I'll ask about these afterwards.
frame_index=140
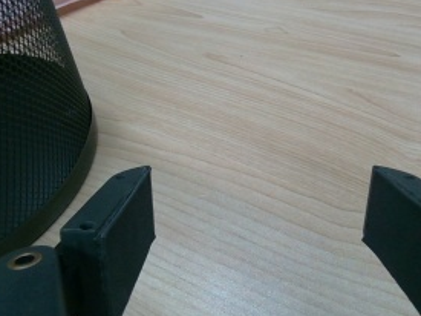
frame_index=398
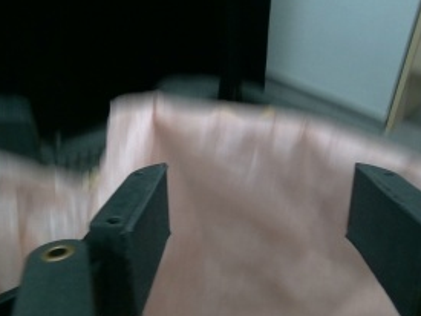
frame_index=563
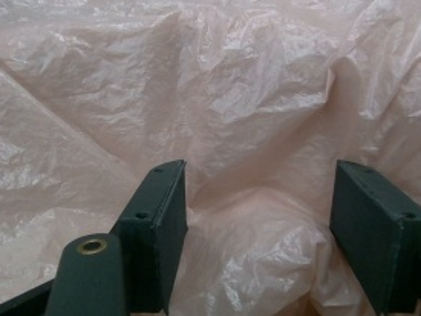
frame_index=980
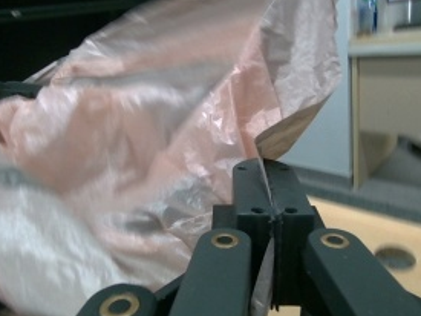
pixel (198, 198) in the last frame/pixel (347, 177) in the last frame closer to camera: pixel (198, 198) in the last frame
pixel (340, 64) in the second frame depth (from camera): 156 centimetres
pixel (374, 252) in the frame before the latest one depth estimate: 8 centimetres
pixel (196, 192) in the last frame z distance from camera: 16 centimetres
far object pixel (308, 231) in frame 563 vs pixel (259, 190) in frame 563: pixel (259, 190) in frame 563
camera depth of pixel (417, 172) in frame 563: 11 centimetres
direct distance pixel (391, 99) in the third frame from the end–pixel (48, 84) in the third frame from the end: 144 centimetres
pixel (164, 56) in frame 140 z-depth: 28 centimetres
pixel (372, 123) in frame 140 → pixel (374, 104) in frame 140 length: 2 centimetres
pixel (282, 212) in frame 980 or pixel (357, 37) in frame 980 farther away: pixel (357, 37) in frame 980
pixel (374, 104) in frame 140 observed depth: 22 centimetres
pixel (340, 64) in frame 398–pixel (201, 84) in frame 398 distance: 72 centimetres
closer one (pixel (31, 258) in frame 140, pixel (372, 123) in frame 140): pixel (31, 258) in frame 140
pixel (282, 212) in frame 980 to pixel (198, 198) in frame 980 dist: 9 centimetres
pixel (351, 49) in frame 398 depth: 149 centimetres
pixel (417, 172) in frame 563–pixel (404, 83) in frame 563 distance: 3 centimetres
